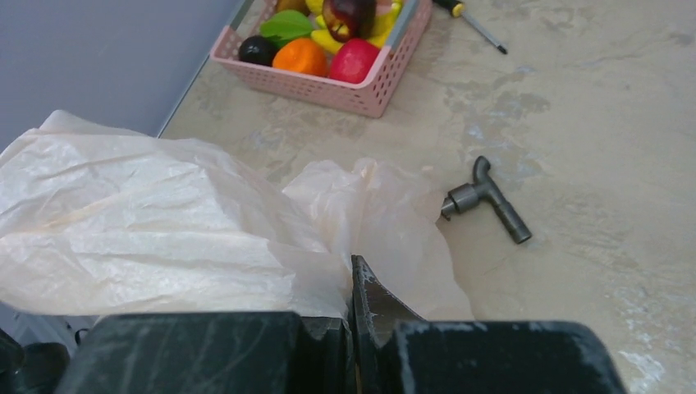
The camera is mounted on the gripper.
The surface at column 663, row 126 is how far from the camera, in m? 0.366 metres
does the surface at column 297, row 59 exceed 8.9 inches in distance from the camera yep
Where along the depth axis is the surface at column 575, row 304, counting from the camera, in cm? 34.3 centimetres
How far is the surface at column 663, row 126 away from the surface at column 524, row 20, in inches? 8.4 inches
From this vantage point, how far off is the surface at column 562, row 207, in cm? 37.6 centimetres
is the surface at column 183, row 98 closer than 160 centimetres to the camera yep
